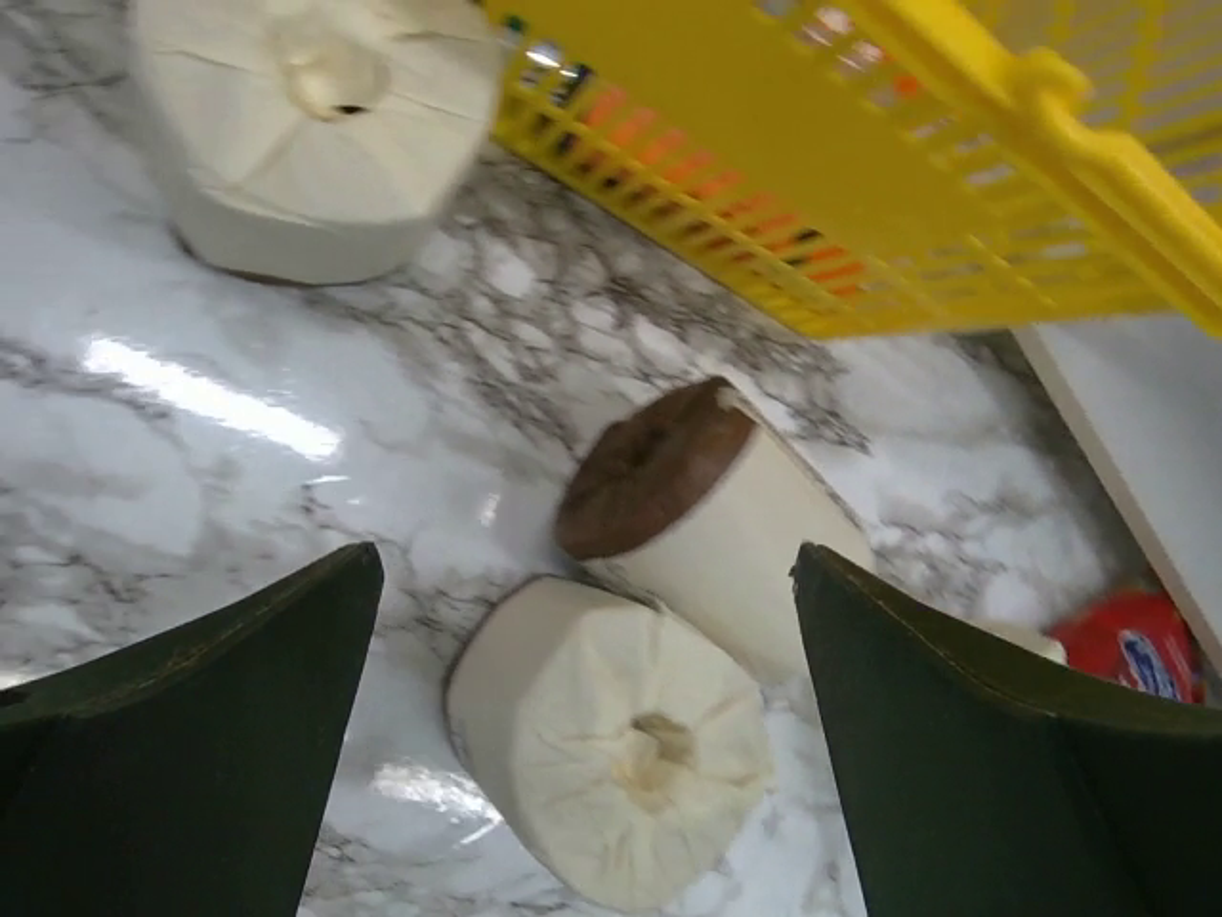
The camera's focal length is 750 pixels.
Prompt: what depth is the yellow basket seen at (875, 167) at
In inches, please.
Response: 11

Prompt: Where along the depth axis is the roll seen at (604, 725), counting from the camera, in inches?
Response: 11

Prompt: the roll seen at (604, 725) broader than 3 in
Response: yes

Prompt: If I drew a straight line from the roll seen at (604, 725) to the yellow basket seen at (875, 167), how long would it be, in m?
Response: 0.23

